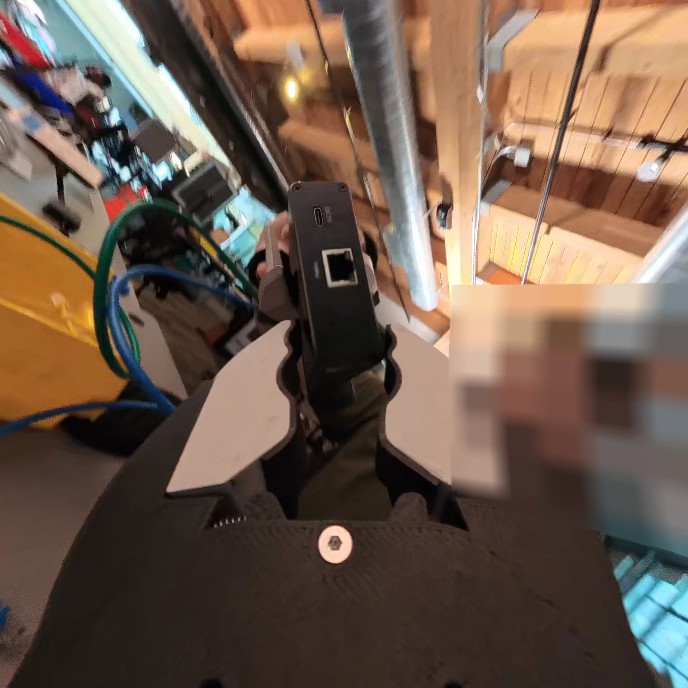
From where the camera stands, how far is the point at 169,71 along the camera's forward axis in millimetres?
4508

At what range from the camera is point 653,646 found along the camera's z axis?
320.7 centimetres

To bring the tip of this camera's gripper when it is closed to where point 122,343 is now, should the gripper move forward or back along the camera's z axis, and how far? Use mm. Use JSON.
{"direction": "back", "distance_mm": 21}

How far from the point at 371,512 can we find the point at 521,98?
10.579 feet

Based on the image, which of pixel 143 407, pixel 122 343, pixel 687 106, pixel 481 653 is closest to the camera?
pixel 481 653

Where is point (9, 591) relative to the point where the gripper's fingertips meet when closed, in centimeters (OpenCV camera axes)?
(-20.0, 15.7, 2.9)

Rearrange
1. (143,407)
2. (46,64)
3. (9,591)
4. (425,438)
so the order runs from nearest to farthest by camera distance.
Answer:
(425,438) < (9,591) < (143,407) < (46,64)

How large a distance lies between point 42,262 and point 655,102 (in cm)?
303.6

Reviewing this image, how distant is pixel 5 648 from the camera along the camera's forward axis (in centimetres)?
15.6

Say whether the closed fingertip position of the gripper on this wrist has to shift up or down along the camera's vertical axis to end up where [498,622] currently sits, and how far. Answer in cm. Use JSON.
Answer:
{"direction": "down", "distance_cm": 4.9}

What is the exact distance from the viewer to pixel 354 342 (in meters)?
0.114

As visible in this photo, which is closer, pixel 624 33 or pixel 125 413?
pixel 125 413

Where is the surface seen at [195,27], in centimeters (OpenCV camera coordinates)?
(-209.8, -447.2, 407.7)

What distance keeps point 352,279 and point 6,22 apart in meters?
4.224

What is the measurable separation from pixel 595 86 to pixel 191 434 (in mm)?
3080

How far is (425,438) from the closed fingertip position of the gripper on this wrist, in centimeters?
8.1

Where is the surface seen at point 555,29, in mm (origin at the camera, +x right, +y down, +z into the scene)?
(1298, -1929, 1773)

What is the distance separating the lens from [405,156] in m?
2.647

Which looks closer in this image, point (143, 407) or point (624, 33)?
point (143, 407)

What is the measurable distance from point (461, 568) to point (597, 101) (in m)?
3.092

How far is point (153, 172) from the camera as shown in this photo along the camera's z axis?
3.403 m

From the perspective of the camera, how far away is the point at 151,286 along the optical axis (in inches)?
126.60

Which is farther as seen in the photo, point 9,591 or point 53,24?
point 53,24

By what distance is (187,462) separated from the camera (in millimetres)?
68

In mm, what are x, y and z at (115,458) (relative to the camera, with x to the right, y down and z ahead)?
(-240, 120, 303)

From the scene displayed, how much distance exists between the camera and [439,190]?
10.659 ft

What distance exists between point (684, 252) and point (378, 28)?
91.18 inches
